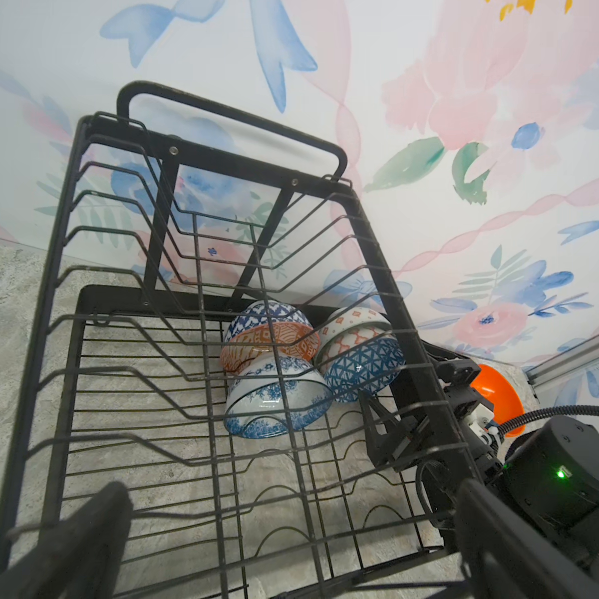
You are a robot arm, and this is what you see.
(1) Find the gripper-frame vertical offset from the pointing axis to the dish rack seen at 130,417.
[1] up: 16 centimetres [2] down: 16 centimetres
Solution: [2] down: 16 centimetres
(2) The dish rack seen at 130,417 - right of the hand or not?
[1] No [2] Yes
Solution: [1] No
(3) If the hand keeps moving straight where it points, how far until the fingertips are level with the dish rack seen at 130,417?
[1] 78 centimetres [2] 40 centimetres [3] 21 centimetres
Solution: [3] 21 centimetres
